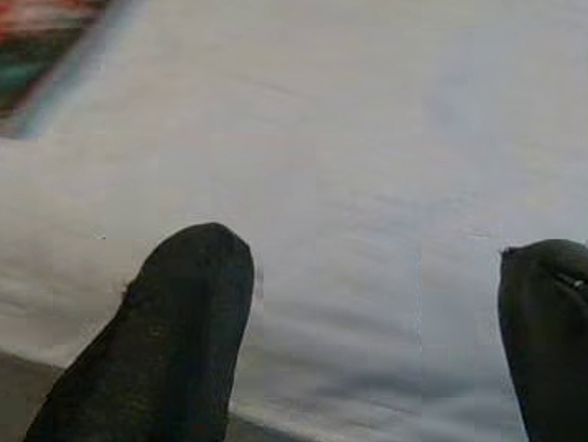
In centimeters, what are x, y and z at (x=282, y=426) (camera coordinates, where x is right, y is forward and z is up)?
(-0.6, 40.8, -12.5)

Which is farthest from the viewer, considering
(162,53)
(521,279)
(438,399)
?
(162,53)

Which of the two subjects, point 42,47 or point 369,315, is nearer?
point 369,315

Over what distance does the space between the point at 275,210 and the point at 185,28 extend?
8.84 inches

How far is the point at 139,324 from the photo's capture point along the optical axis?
0.245 ft

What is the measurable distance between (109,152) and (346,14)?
0.721ft

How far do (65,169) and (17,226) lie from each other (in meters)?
0.048

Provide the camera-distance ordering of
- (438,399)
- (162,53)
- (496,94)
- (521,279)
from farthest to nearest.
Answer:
(162,53) → (496,94) → (438,399) → (521,279)

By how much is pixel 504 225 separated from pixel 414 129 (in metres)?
0.092

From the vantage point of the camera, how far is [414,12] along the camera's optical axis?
0.521 m

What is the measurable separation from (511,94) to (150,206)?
24.2 centimetres

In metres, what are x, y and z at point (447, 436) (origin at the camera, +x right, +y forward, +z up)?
(0.086, 0.371, -0.120)

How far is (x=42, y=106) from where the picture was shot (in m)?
0.495

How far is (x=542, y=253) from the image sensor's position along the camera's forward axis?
0.091 metres

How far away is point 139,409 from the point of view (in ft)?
0.206

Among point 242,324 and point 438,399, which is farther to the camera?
point 438,399

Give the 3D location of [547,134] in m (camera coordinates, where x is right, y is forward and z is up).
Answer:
(0.154, 0.399, 0.052)

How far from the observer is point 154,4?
585 millimetres

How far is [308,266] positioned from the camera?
383mm

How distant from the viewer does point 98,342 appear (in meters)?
0.076

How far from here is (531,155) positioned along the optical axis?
0.390 meters

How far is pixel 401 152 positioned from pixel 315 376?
0.473ft
